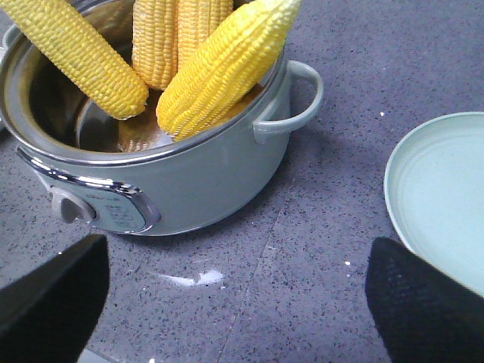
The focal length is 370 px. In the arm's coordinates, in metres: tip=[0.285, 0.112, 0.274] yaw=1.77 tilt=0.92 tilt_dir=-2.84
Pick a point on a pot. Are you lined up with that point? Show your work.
Pot: pixel (178, 187)
Where the gripper would land if lowered straight down: (270, 344)
Error right in the picture ≈ -0.058 m
Error up in the picture ≈ 0.092 m
Picture right, in the arm's axes = (cos(yaw), sin(yaw)) = (cos(1.77), sin(1.77)) = (-0.198, 0.980)
Picture up, in the arm's axes = (-sin(yaw), cos(yaw)) = (-0.980, -0.198)
Move = error right * picture right + error up * picture up = -0.058 * (-0.198, 0.980) + 0.092 * (-0.980, -0.198) = (-0.079, -0.075) m
New position = tip + move = (0.285, 0.112) + (-0.079, -0.075) = (0.206, 0.037) m
Length of the move = sqrt((-0.079)^2 + (-0.075)^2) = 0.109 m
Lined up (within 0.02 m)? 0.109 >= 0.02, so no
